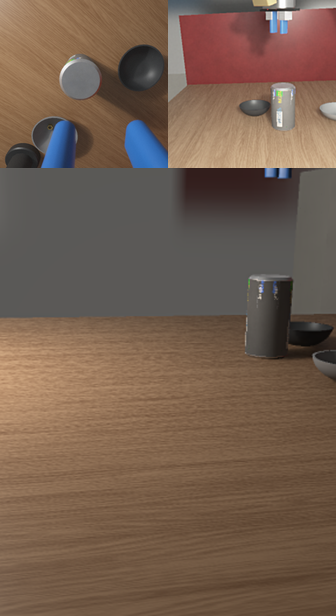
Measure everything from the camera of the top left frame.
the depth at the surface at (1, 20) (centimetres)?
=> Its depth is about 29.9 centimetres.
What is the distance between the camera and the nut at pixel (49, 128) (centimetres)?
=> Depth: 36.3 centimetres.
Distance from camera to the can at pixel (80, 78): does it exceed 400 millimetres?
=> No.
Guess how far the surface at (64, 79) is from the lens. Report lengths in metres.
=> The camera is 0.213 metres from the surface at (64, 79).
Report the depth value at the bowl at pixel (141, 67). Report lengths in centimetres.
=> It's 33.3 centimetres away.
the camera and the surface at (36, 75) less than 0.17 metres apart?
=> No.
